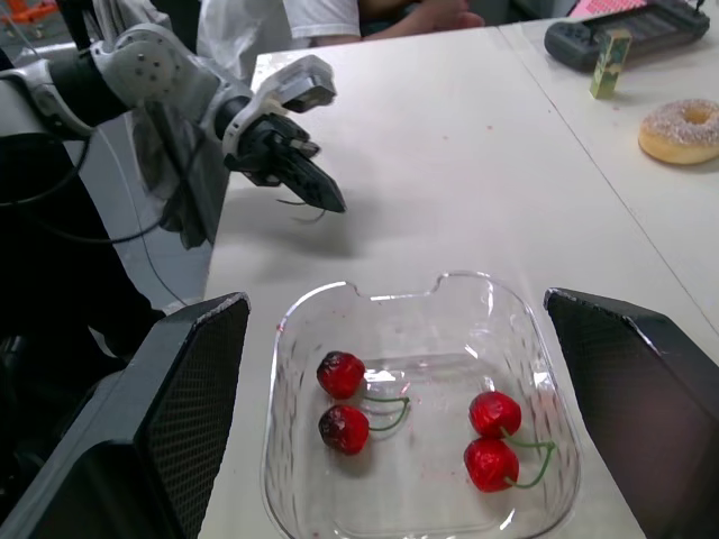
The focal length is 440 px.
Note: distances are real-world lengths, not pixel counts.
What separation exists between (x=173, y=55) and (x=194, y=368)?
401mm

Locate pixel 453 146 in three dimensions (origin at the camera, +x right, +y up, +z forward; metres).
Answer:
(0.103, 0.139, 0.492)

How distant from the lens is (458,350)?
31.3cm

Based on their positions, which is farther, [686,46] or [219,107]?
[686,46]

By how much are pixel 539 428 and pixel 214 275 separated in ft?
0.957

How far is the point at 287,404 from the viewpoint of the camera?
0.267m

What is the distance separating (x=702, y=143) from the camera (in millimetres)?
411

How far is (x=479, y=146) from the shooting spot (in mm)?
489

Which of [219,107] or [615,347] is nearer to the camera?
[615,347]

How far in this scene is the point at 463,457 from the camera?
0.884ft

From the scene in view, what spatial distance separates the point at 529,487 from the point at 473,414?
0.050 metres

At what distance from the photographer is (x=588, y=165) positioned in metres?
0.445

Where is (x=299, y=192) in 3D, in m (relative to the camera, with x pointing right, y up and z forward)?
(-0.056, 0.070, 0.399)

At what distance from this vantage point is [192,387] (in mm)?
68

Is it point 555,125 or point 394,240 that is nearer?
point 394,240

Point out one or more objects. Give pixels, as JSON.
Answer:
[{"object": "bare stem", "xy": [298, 203]}]

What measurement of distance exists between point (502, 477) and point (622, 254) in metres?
0.227

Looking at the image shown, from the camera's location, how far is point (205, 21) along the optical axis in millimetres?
918
